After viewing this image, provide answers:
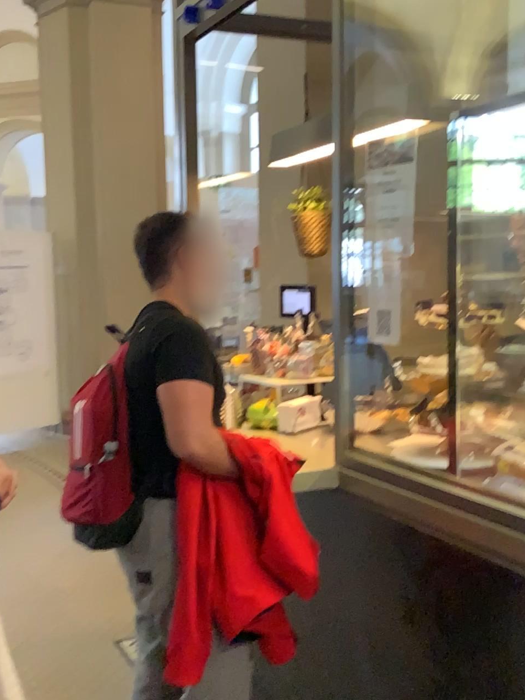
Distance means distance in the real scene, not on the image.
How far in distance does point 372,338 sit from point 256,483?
1.70 ft

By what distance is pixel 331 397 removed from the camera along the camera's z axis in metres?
2.56

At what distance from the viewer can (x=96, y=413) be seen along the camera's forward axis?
2.13m

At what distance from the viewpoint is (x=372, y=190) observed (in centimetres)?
226

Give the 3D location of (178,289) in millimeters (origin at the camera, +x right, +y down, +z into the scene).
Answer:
(-219, -157, 2291)

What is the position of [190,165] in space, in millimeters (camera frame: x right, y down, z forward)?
(-271, -697, 3331)

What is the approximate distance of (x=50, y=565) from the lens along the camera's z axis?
4318 millimetres

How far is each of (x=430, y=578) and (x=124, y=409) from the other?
81 centimetres

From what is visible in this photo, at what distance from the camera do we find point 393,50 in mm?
3914

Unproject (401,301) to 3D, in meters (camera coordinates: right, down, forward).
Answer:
(0.36, -0.12, 2.30)

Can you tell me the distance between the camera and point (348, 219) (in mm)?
2331

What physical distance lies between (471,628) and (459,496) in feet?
0.91

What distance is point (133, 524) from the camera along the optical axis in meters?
2.14

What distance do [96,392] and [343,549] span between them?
0.79 m

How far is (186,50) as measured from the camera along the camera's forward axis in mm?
3277

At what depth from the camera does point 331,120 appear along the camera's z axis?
234 centimetres
